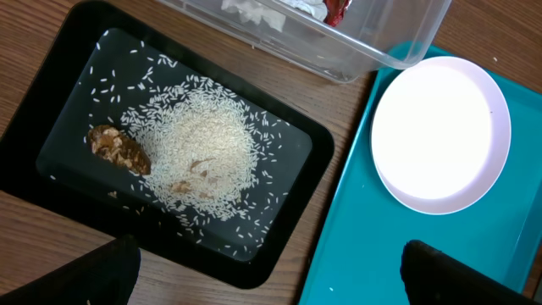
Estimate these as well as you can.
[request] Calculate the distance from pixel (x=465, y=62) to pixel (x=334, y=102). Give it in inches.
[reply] 6.3 inches
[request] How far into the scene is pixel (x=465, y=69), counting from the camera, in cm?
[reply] 32.4 centimetres
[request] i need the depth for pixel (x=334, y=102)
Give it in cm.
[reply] 31.9 centimetres
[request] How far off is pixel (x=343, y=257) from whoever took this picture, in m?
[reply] 0.335 metres
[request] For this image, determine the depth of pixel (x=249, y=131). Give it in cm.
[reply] 30.1 centimetres
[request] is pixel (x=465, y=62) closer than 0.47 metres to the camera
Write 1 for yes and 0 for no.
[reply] 1
